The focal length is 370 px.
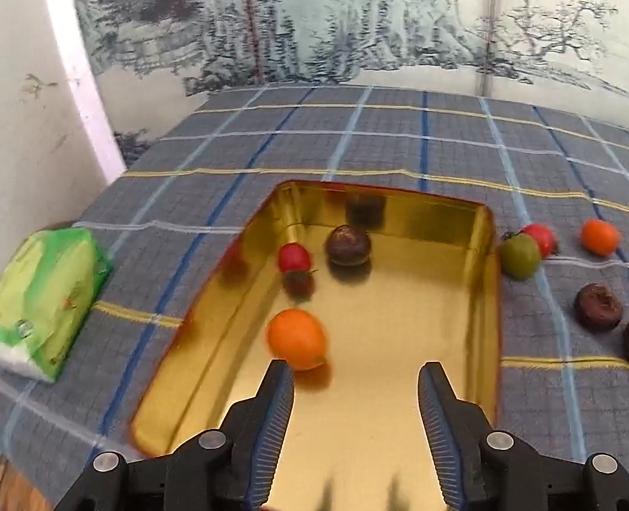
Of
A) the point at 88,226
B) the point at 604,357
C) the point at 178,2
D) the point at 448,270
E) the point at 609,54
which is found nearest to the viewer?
the point at 604,357

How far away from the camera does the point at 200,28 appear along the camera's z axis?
68.1 centimetres

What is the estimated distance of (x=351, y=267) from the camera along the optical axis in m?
0.292

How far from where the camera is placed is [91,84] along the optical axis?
0.797 meters

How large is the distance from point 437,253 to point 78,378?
31.3cm

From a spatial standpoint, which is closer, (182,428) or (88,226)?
(182,428)

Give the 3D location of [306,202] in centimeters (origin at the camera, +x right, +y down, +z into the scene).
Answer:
(-0.7, -4.5, 31.1)

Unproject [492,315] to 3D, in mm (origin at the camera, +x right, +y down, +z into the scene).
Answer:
(105, 35, 196)

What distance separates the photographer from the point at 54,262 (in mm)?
255

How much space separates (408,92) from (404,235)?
0.412 m

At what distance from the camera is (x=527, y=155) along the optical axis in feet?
1.336

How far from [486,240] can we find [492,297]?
0.063 m

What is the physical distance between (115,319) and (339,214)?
21.4cm

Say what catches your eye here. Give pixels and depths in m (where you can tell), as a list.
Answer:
- dark brown fruit (348,245): 0.277 m
- small red fruit (294,256): 0.270 m
- gold tin (477,313)
- green packet (44,301): 0.234 m
- green fruit (520,256): 0.243 m

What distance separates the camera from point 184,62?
2.443ft

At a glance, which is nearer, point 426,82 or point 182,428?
point 182,428

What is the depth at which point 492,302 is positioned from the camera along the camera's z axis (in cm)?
20.4

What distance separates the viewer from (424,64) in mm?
671
